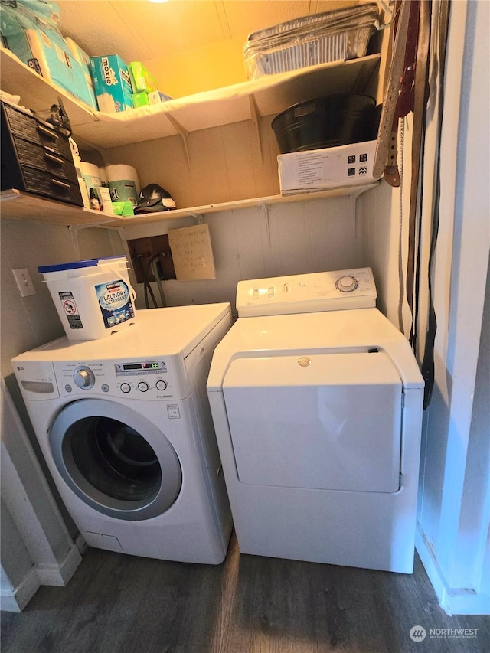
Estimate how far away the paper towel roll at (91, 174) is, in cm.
131.1
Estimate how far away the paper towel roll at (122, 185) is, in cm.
147.9
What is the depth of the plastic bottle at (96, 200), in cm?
127.2
